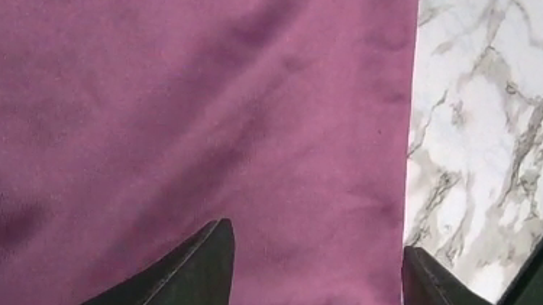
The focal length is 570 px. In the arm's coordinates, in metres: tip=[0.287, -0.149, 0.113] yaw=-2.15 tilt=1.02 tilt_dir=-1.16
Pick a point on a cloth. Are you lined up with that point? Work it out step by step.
Cloth: at (141, 36)
Spot straight below the gripper: (156, 220)
Offset right in the picture ~ -0.005 m
Offset up in the picture ~ 0.070 m
Picture right, in the arm's axes = (cos(yaw), sin(yaw)) = (cos(-2.15), sin(-2.15)) = (-0.547, -0.837)
Picture up, in the arm's axes = (-sin(yaw), cos(yaw)) = (0.837, -0.547)
Move = offset right * picture right + offset up * picture up = -0.005 * (-0.547, -0.837) + 0.070 * (0.837, -0.547) = (0.061, -0.034) m
Target = tip + move = (0.287, -0.149) + (0.061, -0.034) = (0.348, -0.183) m
Length of the move = sqrt(0.061**2 + (-0.034)**2) = 0.070 m
Lined up (within 0.02 m)? 0.070 >= 0.02, so no
